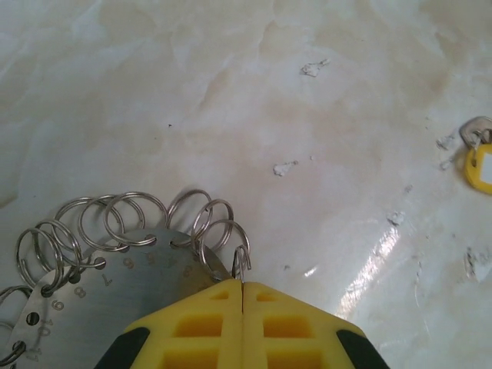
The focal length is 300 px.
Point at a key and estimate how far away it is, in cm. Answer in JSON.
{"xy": [479, 124], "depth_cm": 14.8}
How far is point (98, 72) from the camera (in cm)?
12.9
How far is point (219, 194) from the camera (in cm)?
12.4
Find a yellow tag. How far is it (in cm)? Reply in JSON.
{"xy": [479, 165], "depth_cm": 13.9}
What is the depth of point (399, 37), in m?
0.153
